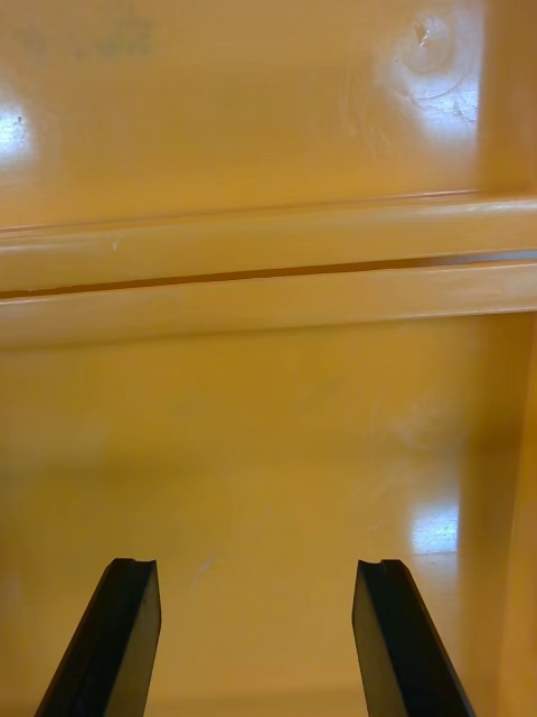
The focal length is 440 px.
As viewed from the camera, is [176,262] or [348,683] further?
[348,683]

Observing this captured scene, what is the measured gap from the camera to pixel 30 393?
204mm

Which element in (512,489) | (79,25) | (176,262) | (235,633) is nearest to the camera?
(176,262)

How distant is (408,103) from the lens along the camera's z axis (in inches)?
6.82

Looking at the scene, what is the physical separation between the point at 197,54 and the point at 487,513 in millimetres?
249

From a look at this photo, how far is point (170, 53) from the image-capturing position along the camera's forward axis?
16.7 cm

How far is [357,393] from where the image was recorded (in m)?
0.206

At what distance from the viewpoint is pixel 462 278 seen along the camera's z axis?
127mm

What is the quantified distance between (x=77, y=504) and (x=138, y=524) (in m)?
0.032

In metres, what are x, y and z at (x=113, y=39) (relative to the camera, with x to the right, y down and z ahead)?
(-0.055, -0.121, 0.166)

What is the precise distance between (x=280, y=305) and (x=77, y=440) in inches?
5.33

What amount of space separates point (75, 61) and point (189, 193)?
64 millimetres

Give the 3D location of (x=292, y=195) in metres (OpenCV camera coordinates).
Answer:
(0.014, -0.067, 0.182)

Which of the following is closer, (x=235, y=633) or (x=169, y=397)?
(x=169, y=397)

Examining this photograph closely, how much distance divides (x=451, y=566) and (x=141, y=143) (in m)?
0.255

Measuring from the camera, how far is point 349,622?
9.55 inches

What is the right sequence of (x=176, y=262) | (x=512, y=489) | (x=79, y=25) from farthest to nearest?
(x=512, y=489) > (x=79, y=25) > (x=176, y=262)

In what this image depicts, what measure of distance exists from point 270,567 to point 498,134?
0.227 m

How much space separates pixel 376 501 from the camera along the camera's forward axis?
0.728 feet

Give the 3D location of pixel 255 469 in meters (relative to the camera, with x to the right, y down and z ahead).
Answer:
(-0.002, 0.055, 0.216)

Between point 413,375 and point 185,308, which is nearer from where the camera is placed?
point 185,308

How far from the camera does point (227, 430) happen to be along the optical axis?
21.0cm

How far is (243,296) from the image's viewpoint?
0.422 ft
